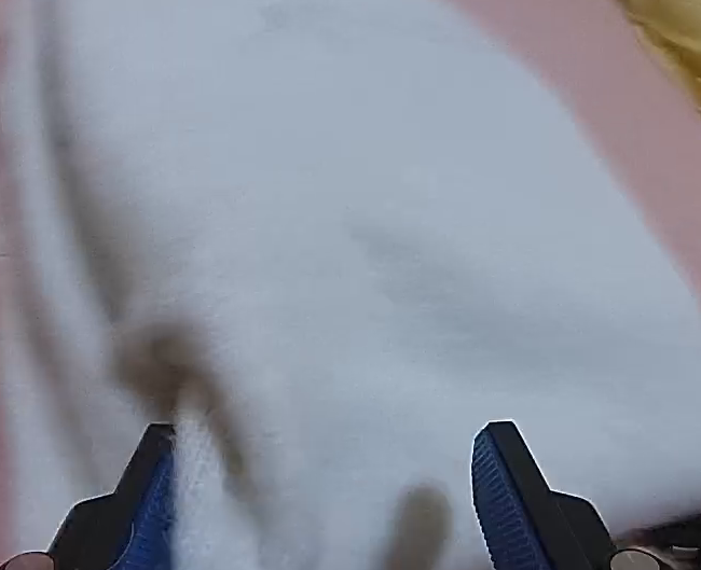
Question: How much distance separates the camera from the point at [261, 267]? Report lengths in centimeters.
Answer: 15.4

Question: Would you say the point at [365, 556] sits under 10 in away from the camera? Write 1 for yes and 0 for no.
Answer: 1

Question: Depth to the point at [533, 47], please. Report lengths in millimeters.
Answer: 527

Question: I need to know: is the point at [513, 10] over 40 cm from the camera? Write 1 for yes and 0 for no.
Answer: 1

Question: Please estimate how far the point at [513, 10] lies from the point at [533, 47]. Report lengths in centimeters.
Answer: 7.3

